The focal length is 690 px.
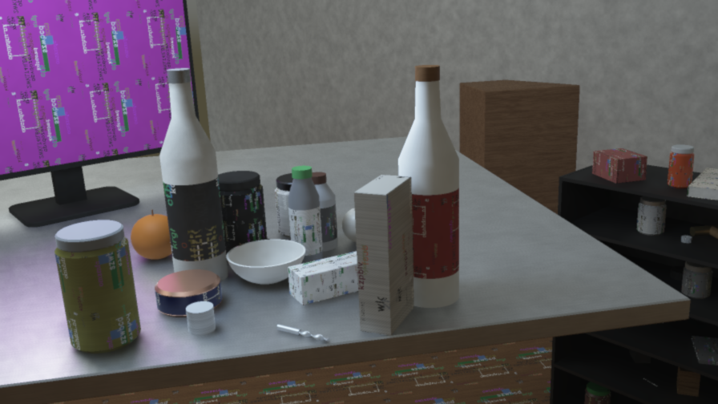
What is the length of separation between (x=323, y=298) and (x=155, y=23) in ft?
2.62

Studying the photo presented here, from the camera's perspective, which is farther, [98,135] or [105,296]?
[98,135]

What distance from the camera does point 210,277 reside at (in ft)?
3.03

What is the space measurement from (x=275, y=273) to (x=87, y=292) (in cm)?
25.7

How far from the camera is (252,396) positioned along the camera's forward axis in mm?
2410

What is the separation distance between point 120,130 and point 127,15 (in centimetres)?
23.0

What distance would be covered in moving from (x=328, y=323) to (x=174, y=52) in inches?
33.17

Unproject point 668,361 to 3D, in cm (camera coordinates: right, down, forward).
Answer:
(85.6, 44.0, 191.9)

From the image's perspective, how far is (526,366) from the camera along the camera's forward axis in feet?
8.28

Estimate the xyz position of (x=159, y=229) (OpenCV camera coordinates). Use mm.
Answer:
(-306, 42, 1066)

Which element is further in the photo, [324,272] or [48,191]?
[48,191]

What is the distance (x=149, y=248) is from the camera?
3.489 feet

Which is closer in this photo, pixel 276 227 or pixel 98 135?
pixel 276 227

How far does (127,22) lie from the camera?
1.39 meters

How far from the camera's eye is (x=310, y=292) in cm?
91.0

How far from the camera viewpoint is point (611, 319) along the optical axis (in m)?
0.87

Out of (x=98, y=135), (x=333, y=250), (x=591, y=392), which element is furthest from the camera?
(x=591, y=392)

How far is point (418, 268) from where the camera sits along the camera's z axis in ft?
2.87

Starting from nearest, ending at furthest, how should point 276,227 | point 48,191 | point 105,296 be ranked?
point 105,296, point 276,227, point 48,191

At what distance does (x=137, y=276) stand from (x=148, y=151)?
50.8 cm

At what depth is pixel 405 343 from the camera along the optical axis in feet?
2.70

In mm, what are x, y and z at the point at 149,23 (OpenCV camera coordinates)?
(-429, -365, 1420)

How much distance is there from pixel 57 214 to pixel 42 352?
571 mm
